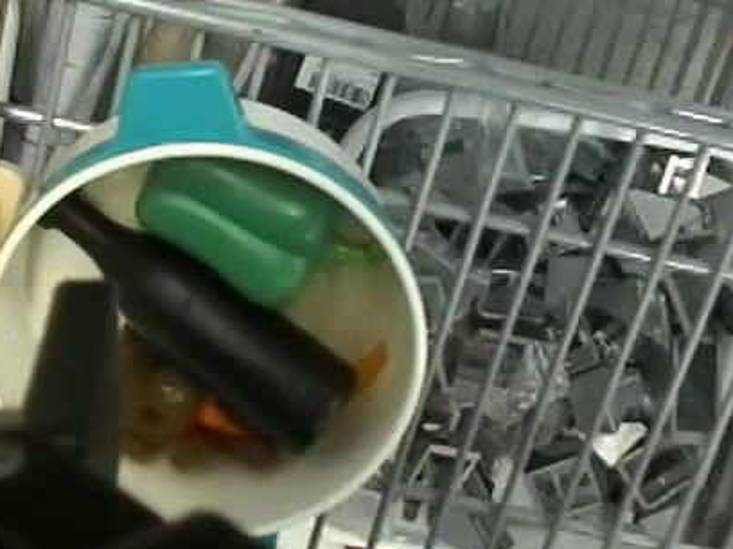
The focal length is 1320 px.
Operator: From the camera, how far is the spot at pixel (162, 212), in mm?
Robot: 370 mm
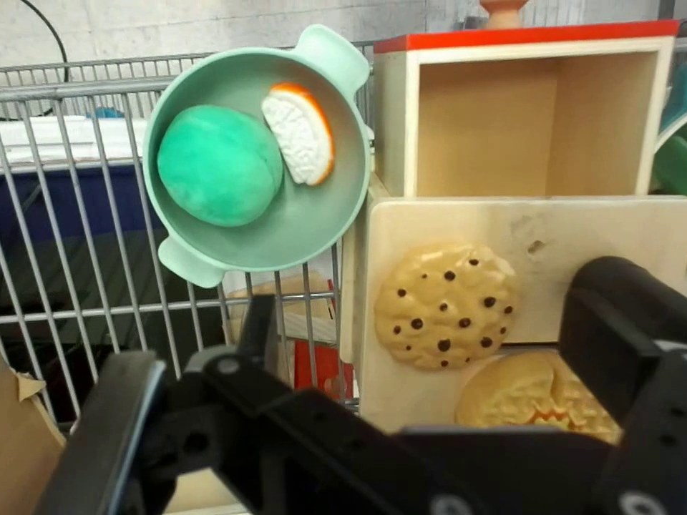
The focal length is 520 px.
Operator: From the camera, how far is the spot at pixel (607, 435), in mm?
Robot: 254 mm
